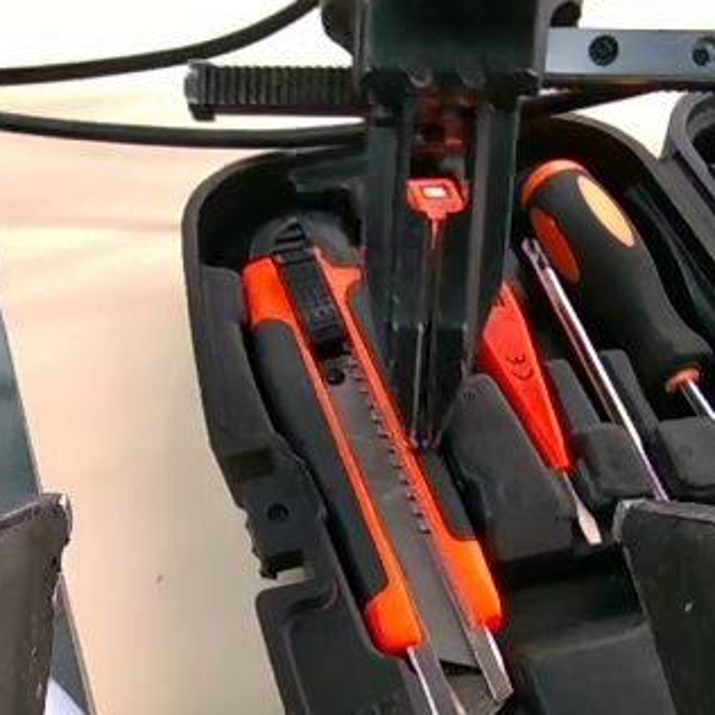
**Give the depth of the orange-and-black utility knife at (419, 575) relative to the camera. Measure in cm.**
19.7

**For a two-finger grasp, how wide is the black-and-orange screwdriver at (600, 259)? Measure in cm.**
2.2

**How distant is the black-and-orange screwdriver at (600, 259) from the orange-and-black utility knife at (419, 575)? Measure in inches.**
4.3

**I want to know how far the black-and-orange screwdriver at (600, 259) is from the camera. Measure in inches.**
9.6

